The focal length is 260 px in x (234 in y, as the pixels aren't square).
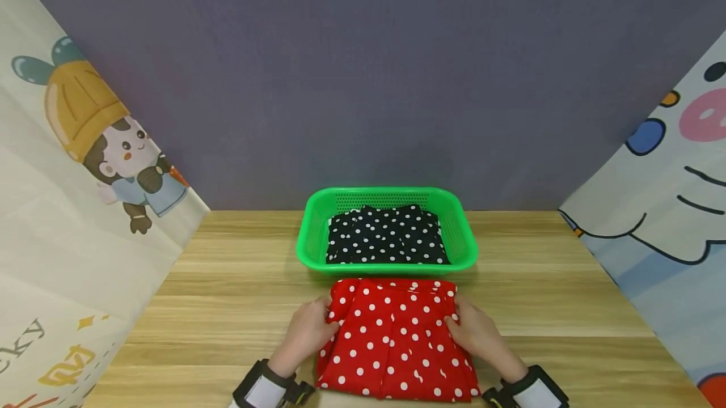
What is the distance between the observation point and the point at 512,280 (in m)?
0.584

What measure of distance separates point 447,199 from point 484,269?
0.655ft

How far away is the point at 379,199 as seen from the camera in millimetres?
699

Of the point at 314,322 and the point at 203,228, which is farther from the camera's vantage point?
the point at 203,228

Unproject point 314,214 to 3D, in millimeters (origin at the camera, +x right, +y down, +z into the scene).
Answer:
(-113, 29, 650)

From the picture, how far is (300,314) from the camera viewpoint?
424 mm

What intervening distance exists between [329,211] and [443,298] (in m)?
0.363

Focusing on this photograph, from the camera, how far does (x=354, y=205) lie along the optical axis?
706 mm

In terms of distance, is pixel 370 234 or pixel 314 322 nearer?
pixel 314 322

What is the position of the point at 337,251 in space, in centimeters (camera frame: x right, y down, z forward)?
(-5.1, 11.7, 59.2)

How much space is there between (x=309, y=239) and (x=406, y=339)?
29.4cm

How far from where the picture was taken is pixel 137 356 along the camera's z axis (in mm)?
481

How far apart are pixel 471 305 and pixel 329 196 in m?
0.420

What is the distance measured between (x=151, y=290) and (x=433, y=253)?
618mm

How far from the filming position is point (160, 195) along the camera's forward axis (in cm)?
59.5

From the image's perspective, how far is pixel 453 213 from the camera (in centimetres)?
63.6

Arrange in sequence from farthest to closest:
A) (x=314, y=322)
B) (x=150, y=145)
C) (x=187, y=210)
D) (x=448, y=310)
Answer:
(x=187, y=210) → (x=150, y=145) → (x=448, y=310) → (x=314, y=322)

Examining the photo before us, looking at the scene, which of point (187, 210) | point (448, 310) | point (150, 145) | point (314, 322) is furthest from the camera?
point (187, 210)

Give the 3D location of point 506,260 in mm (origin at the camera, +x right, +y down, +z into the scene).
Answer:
(348, 149, 631)

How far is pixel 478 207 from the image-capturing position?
2.342ft

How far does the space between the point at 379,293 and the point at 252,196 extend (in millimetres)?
455

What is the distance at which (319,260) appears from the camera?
0.618m
